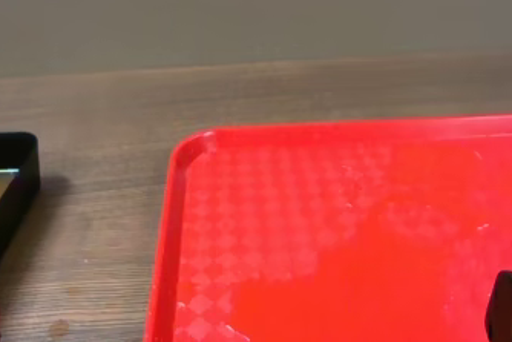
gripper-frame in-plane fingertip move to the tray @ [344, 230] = 2.8 inches right; 5.9 inches down
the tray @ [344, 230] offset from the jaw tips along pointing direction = 8.3 inches
